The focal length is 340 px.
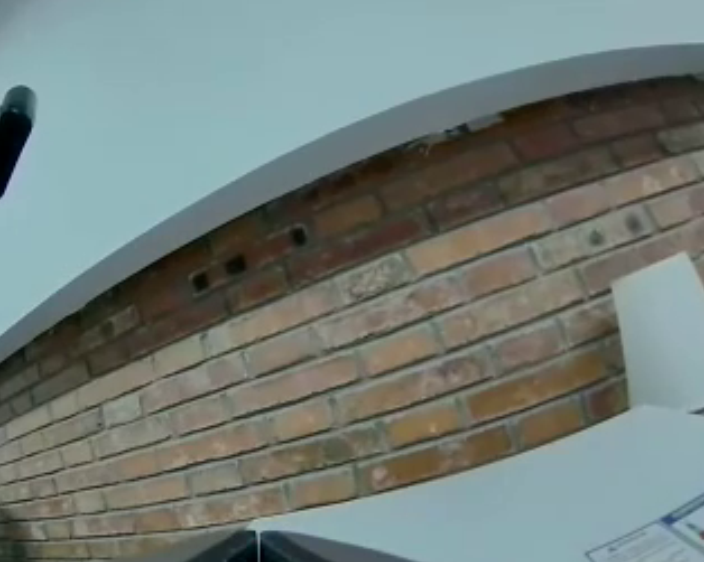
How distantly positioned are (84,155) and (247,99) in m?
0.34

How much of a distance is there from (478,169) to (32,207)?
2.751ft

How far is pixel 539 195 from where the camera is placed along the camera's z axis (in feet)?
1.83

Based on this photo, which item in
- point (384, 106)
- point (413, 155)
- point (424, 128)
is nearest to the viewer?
point (384, 106)

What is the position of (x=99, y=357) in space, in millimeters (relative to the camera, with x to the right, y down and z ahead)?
(-523, 140, 569)

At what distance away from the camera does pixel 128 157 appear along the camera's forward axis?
1.622 feet

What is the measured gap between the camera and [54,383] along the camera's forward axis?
1.860 ft

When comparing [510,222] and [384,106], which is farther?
[510,222]

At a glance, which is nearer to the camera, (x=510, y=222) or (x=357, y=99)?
(x=357, y=99)

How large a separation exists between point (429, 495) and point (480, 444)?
0.23 meters

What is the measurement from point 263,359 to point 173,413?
8.23 inches

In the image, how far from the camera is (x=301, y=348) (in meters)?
0.54

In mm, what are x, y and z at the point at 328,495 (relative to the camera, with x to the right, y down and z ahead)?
(-22, 338, 473)

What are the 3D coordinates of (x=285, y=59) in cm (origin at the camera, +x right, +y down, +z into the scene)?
(-8.2, -34.4, 49.6)

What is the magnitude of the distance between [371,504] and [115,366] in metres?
0.58

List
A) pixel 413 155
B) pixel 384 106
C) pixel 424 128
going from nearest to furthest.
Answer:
pixel 384 106 < pixel 424 128 < pixel 413 155

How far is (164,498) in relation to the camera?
487 millimetres

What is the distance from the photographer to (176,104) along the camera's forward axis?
50.6 centimetres

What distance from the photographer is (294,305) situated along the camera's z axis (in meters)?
0.55

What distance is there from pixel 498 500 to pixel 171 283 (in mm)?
608

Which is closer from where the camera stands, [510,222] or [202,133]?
[202,133]

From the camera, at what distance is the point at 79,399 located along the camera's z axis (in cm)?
55.2

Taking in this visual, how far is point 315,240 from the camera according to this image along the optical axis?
575 mm
